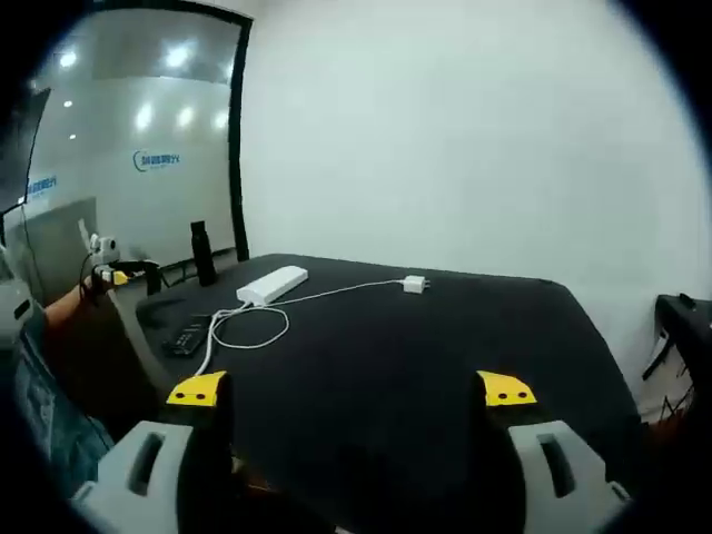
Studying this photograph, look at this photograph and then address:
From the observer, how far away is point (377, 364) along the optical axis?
31.4cm

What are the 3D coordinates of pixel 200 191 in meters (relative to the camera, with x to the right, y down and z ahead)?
(-0.754, -0.363, 0.938)

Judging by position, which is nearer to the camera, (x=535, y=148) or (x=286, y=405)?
(x=286, y=405)

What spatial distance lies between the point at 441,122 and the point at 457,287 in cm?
49.0

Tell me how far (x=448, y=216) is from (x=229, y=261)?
1.087 metres

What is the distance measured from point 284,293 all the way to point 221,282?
28.9 cm

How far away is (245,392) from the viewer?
256 mm

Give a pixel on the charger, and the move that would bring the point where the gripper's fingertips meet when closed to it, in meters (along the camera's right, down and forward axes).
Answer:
(414, 285), offset (0.132, -0.009, 0.421)

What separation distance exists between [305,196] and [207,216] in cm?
54.5

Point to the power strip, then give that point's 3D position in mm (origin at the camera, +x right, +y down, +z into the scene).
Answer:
(272, 283), at (-213, 45, 584)

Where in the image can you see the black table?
[445,334]

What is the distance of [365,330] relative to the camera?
1.334 ft

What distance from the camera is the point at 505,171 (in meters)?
0.533

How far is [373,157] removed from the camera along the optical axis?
72.6 centimetres

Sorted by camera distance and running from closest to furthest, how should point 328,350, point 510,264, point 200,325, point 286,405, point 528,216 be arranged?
point 286,405, point 328,350, point 200,325, point 528,216, point 510,264

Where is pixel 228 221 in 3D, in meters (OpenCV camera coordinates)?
(-0.667, -0.233, 1.110)

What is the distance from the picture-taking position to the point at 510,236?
1.894ft

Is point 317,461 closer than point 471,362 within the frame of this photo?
Yes

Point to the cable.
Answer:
[250, 322]

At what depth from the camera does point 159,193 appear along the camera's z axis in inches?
29.45

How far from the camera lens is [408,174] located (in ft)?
2.252
